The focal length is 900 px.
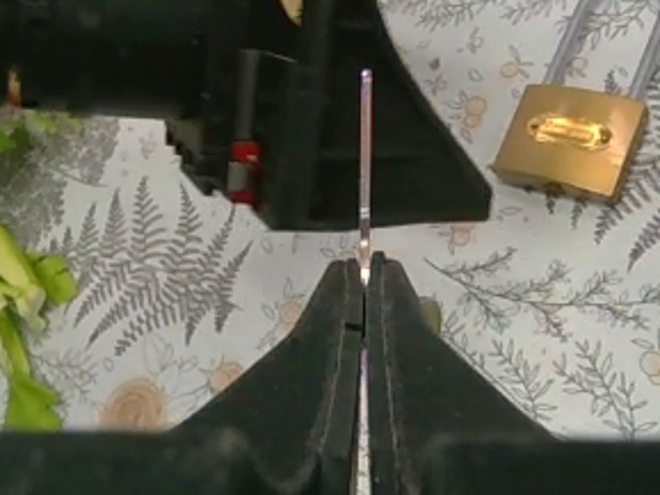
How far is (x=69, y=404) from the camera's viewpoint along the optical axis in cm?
48.3

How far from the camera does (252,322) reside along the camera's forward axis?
1.456ft

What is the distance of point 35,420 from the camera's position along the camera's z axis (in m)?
0.486

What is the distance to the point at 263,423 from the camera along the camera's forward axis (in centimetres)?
8.5

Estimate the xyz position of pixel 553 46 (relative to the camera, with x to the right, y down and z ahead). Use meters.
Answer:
(0.107, -0.096, 0.416)

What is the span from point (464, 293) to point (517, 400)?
53 millimetres

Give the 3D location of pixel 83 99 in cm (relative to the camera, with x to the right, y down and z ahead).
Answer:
(-7.7, -4.7, 28.1)

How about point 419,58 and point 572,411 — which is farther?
point 419,58

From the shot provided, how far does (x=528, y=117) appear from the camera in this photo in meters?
0.393

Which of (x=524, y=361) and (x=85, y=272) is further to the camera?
(x=85, y=272)

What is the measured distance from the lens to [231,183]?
282 millimetres

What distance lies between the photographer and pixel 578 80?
1.319 ft

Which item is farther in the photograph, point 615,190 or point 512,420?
point 615,190

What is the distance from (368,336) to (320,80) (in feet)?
0.510

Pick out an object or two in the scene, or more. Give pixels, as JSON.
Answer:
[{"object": "key", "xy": [366, 156]}]

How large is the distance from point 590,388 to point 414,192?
118 mm

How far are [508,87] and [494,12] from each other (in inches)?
1.84

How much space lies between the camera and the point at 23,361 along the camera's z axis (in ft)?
1.656
